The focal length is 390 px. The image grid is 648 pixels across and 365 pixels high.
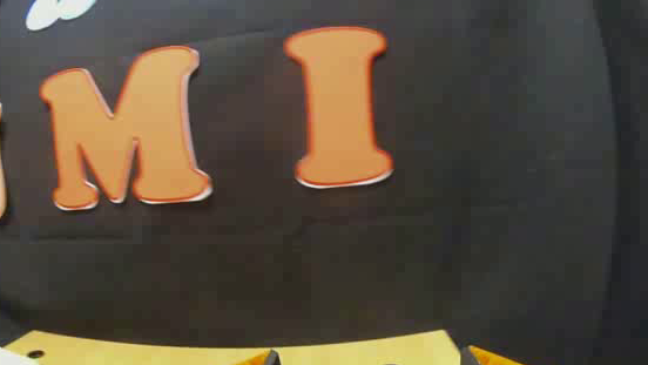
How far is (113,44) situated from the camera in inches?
23.41

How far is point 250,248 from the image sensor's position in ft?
2.207

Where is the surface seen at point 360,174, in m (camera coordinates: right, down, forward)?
(0.063, -0.016, 0.645)

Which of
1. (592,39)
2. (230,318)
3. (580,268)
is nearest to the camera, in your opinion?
(592,39)

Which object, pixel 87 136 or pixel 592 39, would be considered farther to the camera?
pixel 87 136

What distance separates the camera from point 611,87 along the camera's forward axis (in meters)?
0.492

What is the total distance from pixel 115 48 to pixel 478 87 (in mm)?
682

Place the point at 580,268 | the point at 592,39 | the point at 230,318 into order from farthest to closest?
the point at 230,318
the point at 580,268
the point at 592,39

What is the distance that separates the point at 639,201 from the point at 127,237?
0.935 m

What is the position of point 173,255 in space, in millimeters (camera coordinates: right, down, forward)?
(-294, 157, 675)

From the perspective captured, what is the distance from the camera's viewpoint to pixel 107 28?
0.590 meters

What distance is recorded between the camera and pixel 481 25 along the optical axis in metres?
0.595

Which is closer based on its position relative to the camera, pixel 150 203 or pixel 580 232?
pixel 580 232

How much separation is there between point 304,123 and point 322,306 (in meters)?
0.395

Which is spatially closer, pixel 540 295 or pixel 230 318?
pixel 540 295

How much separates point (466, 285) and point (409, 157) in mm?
316

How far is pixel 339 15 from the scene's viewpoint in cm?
59.3

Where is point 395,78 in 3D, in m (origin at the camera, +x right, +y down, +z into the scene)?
(0.119, -0.203, 0.613)

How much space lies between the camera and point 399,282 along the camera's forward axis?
27.14 inches

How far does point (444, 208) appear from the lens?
659 mm

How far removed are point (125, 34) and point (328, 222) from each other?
56.2 cm

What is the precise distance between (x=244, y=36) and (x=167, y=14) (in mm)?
169

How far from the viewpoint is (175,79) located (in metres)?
0.604
